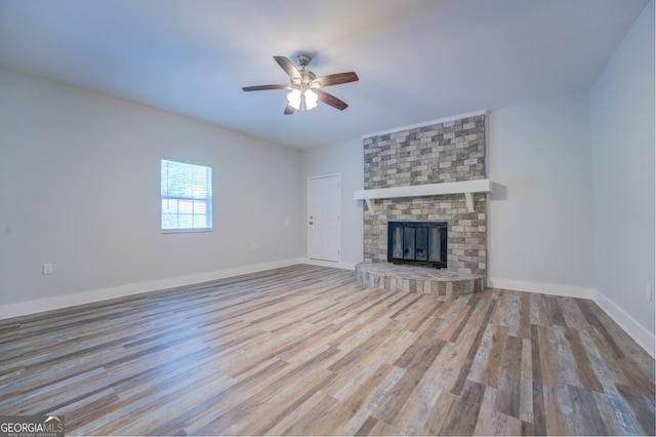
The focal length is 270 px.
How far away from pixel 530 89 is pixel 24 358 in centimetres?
582

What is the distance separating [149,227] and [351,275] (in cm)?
340

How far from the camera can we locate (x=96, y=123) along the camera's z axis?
140 inches

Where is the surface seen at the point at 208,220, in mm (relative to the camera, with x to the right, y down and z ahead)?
(-2112, 27, 4770)

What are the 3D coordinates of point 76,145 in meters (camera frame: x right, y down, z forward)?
(-3.18, -0.92, 3.40)

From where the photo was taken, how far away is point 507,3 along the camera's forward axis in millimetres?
2092

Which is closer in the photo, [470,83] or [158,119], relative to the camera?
[470,83]

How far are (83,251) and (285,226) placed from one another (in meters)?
3.49

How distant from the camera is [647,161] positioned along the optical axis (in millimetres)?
2168

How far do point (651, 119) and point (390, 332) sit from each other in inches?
106

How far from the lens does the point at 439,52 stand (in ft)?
8.84

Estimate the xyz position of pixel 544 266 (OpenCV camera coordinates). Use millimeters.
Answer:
(3039, 668, 3779)

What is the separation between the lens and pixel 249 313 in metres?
3.03

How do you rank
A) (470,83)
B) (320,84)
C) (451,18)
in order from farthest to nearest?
(470,83) > (320,84) > (451,18)

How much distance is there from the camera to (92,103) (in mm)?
3520

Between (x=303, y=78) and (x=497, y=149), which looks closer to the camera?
(x=303, y=78)

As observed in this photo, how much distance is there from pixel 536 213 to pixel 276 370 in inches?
159

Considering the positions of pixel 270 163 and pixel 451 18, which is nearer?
pixel 451 18

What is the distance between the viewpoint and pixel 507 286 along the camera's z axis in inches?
158

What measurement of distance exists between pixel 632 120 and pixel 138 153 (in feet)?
18.6

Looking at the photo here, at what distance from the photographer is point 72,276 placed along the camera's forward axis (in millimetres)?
3342

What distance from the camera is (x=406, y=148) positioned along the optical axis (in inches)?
193

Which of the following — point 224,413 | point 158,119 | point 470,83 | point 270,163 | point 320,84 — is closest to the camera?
point 224,413
